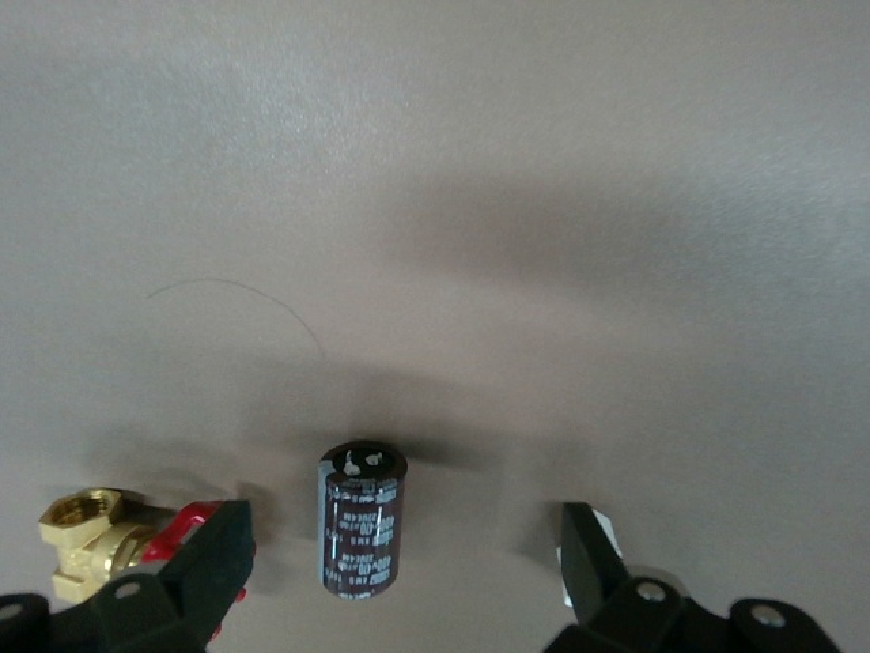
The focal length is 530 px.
Horizontal alignment with the capacitor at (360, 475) requires moving which way, left or right? Reply in plain English. I'd say left.
What forward distance along the approach axis separates the fingertips from the capacitor, in centimetres? Roughly is fine. Reply in plain English. 1 cm along the approach axis.
